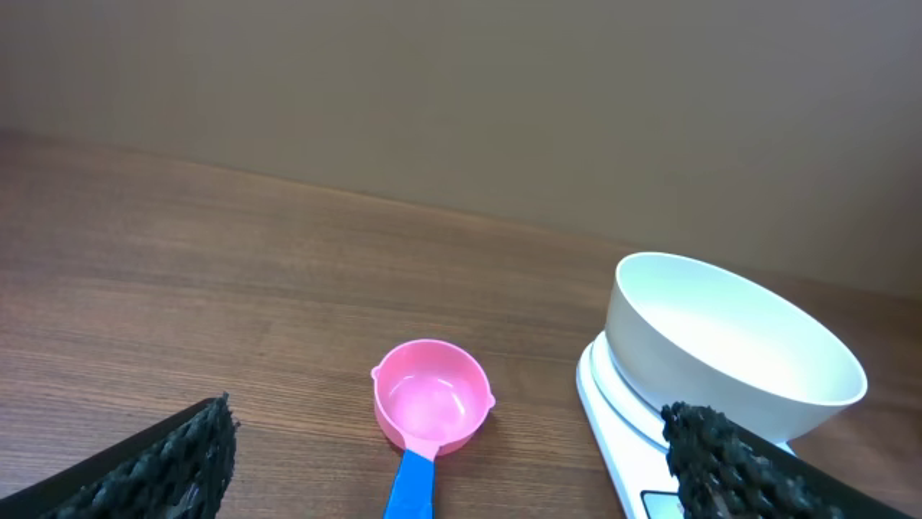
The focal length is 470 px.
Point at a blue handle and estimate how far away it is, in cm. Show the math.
Location: (411, 492)
Endpoints: (393, 484), (433, 486)
Size in pixels = sqrt((433 - 393)**2 + (486 - 484)**2) = 40 px
Physical size ~ 2.1 cm
Distance = focal length * physical size / size in pixels = 470 * 2.1 / 40 = 24.7 cm
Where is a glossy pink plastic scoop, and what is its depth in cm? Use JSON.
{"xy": [434, 397], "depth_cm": 32.0}
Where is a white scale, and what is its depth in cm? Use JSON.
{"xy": [625, 423], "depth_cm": 32.0}
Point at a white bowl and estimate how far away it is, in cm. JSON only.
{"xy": [718, 346], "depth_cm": 39.5}
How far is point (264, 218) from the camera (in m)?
0.495
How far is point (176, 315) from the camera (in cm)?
34.4
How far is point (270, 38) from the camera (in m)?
0.513
